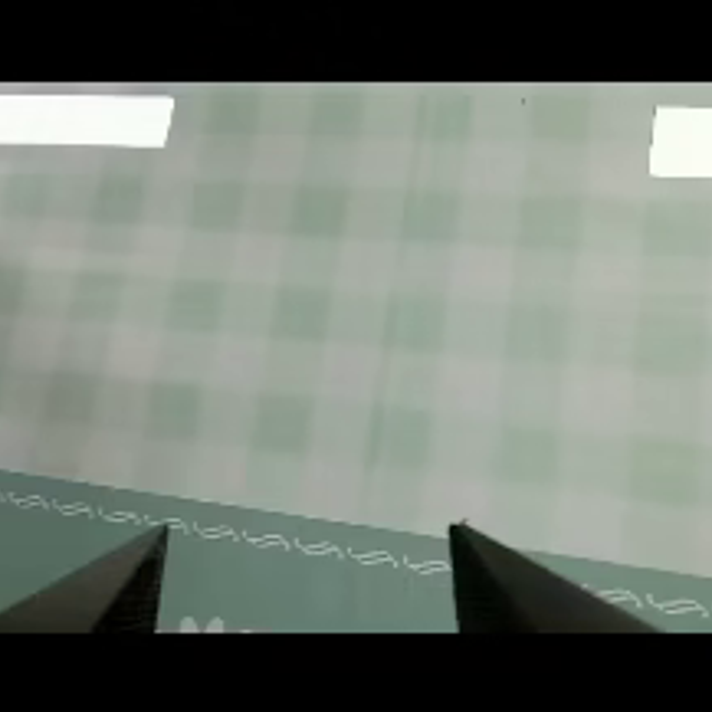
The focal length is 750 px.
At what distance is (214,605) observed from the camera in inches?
18.16

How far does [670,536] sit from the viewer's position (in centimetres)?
43.8

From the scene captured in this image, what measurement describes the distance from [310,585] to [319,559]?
0.056ft

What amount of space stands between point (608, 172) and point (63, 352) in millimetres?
398

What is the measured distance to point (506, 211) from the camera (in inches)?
20.57

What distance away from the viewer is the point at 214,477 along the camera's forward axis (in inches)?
19.22

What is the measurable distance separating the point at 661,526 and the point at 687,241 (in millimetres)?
182

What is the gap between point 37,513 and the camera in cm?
50.2

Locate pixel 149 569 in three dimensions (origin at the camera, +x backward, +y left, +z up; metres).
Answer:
(-0.170, 0.048, -0.050)

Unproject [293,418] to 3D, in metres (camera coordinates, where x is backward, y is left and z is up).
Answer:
(-0.493, 0.041, -0.041)

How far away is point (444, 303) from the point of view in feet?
1.651

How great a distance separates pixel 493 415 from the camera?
1.556 feet

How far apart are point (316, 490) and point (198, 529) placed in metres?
0.082

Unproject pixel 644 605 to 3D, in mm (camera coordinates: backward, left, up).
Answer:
(-428, -161, -140)

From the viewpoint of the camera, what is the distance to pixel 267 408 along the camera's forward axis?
498 mm

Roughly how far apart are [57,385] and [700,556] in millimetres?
429

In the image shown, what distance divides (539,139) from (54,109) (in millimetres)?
382

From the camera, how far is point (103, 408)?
1.696ft
